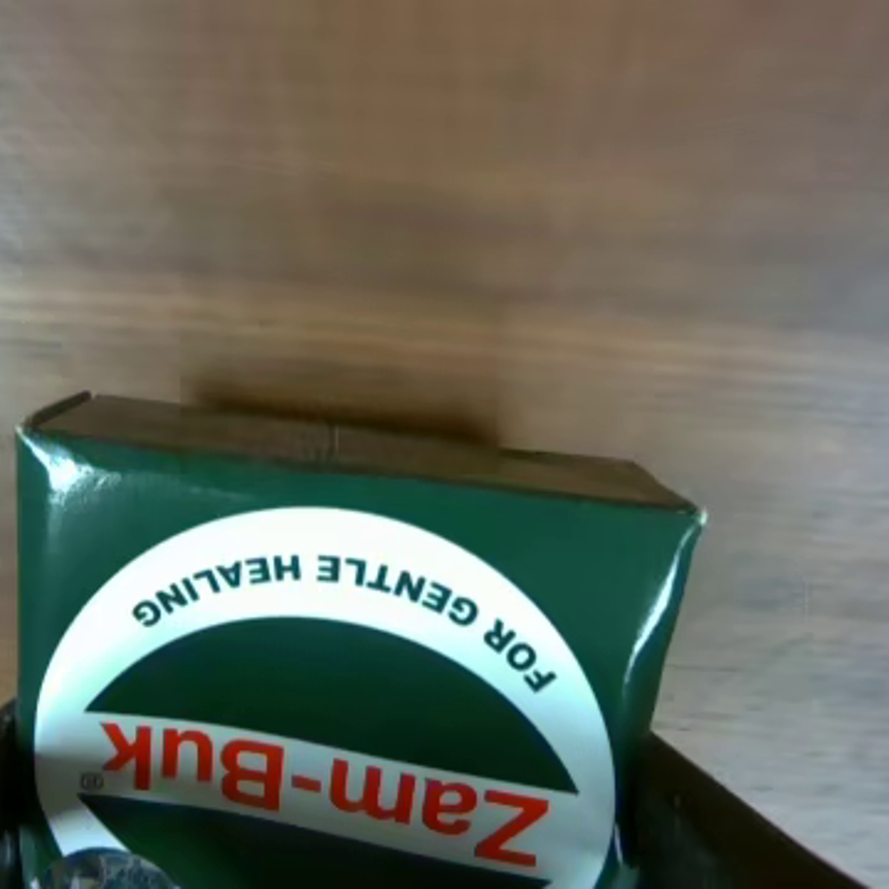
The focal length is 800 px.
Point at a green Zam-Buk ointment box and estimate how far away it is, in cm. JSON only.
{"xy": [346, 613], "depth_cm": 7.1}
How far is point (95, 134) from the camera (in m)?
0.11
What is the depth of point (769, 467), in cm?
11.4
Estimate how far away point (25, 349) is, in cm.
11.4
